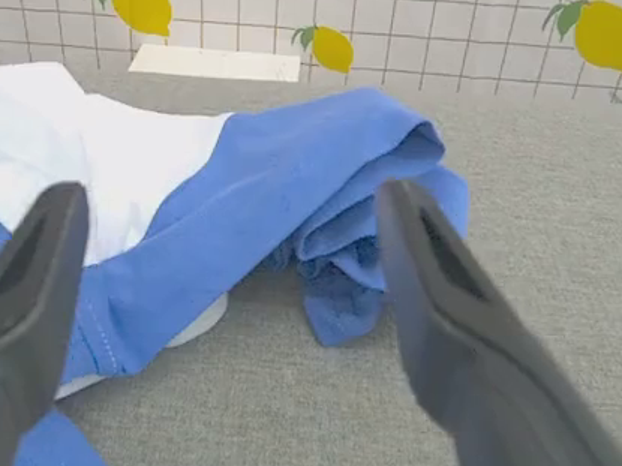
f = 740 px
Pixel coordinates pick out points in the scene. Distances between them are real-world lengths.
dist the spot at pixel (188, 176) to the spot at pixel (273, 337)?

roughly 7.4 cm

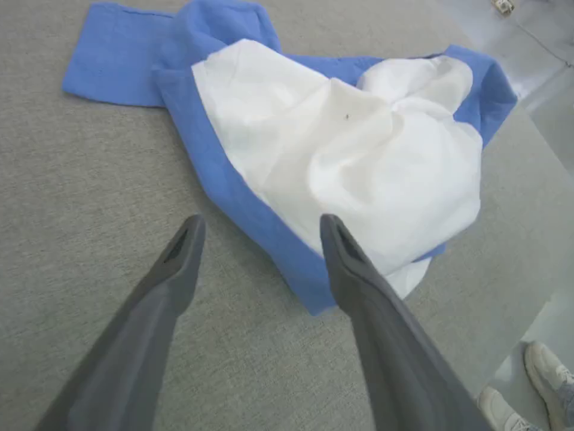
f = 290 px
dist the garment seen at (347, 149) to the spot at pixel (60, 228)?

roughly 17.0 cm

